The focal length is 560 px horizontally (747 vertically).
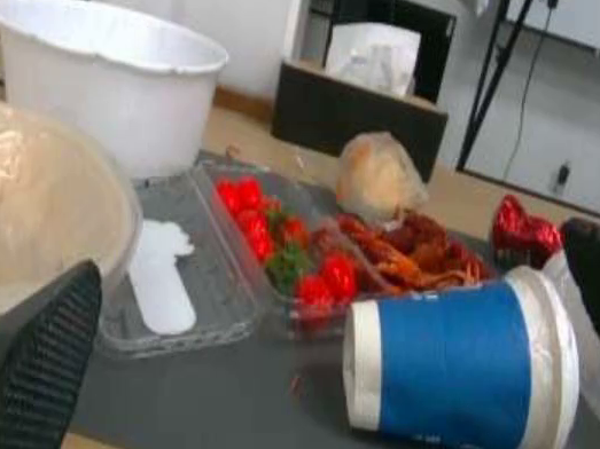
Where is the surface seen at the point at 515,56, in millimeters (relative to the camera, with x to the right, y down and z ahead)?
(1081, -631, 2820)

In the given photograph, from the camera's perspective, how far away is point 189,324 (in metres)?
0.349

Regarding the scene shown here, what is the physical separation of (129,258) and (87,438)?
6.7 centimetres

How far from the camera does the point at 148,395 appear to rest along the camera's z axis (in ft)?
0.978

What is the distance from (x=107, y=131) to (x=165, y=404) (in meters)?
0.237

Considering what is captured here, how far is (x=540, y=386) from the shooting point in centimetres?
29.5

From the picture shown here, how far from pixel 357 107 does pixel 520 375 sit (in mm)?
465

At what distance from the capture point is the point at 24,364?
0.277 feet

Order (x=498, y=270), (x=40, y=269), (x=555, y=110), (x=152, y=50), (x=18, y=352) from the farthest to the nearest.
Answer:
(x=555, y=110) → (x=152, y=50) → (x=498, y=270) → (x=40, y=269) → (x=18, y=352)

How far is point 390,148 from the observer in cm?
56.7

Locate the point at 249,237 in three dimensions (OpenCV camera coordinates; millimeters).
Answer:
(-38, 8, 427)

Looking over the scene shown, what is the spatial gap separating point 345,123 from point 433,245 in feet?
0.941

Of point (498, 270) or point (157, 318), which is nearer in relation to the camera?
point (157, 318)

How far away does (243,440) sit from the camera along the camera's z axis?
0.291m

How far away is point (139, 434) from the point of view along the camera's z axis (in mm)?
275

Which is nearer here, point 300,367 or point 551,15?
point 300,367

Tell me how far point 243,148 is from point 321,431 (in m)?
0.409

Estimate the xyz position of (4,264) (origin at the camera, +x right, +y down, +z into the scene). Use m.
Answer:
(-0.176, 0.018, 0.325)

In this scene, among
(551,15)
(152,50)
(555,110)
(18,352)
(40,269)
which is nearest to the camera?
(18,352)

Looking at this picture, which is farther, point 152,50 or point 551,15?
point 551,15

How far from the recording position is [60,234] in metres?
0.334

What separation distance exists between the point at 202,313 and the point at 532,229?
1.168 feet

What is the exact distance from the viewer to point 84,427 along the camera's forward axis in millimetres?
269
